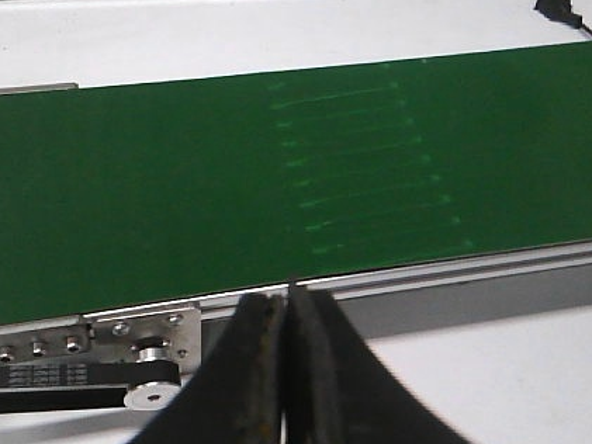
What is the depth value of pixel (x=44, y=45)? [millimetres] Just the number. 517
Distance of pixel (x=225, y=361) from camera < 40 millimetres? No
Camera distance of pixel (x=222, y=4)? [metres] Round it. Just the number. 0.56
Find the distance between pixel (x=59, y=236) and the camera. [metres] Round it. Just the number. 0.34
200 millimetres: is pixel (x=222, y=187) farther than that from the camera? Yes
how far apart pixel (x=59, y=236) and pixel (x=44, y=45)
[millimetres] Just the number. 241
